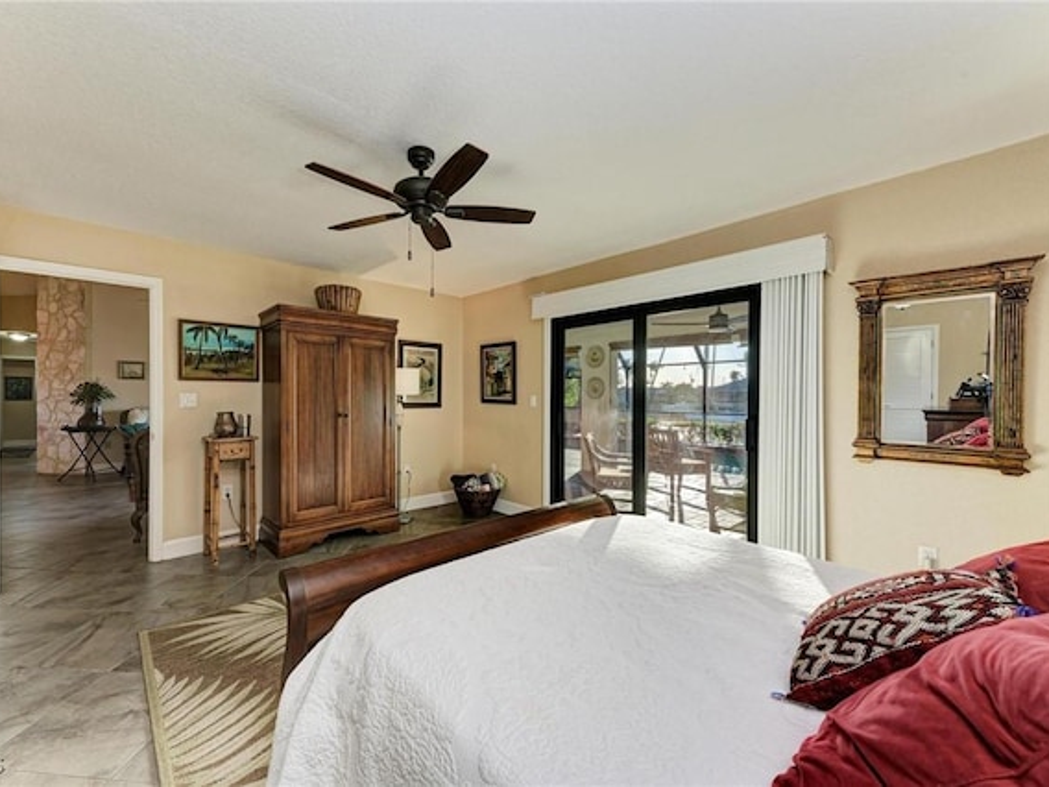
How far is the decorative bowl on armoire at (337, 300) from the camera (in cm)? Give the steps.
Edges: (313, 294), (361, 301)
Physical size ≈ 41.0 cm
Apparent size = sqrt((361 - 313)^2 + (301 - 294)^2) = 49 px
Focal length ≈ 470 px
Depth = focal length * physical size / apparent size = 470 * 41.0 / 49 = 393.3 cm
